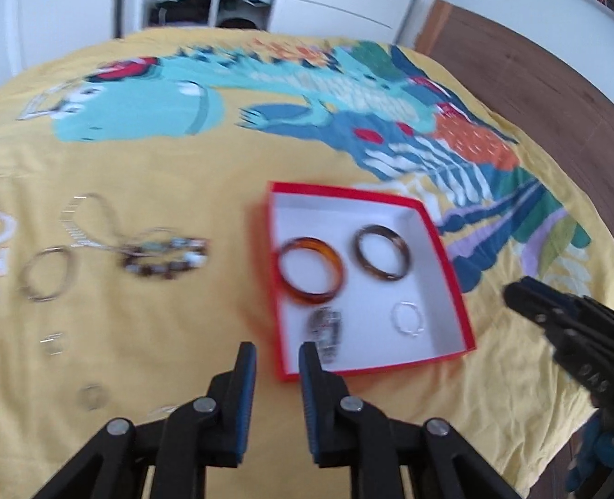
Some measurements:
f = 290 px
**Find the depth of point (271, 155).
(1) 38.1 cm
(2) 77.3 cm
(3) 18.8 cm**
1

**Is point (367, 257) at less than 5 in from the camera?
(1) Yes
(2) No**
2

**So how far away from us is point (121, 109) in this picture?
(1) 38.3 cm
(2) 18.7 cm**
1

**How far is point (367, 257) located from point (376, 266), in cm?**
1.4 cm

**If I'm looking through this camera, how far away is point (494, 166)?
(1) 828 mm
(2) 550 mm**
2

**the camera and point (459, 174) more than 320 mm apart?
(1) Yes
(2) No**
1

